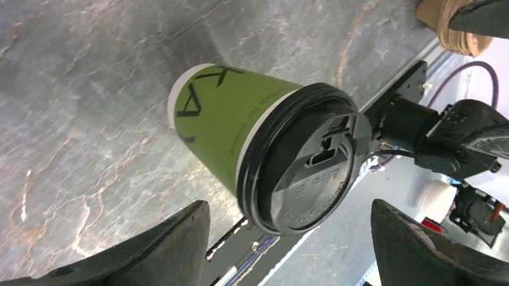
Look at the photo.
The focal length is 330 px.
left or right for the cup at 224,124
left
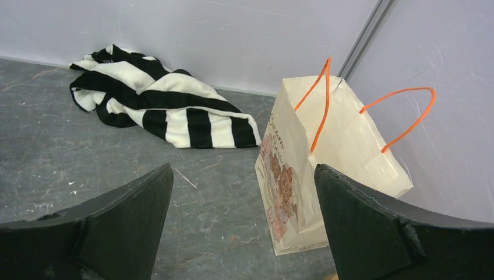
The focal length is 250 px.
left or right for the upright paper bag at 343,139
right
